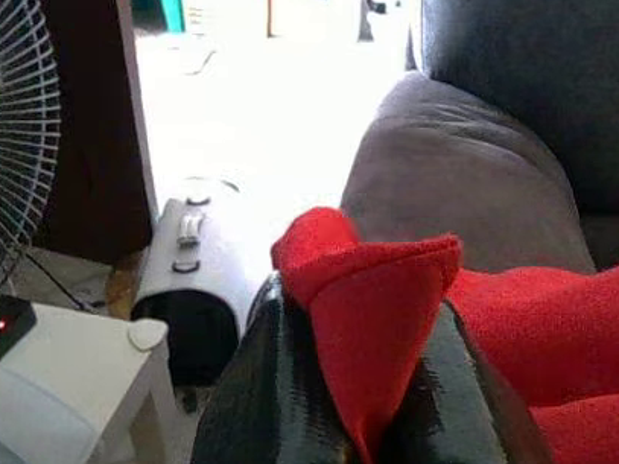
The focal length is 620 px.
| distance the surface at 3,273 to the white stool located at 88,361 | 28.3 centimeters |
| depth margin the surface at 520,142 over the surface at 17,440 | 19.8 centimeters |
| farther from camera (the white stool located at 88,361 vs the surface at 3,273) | the white stool located at 88,361 |
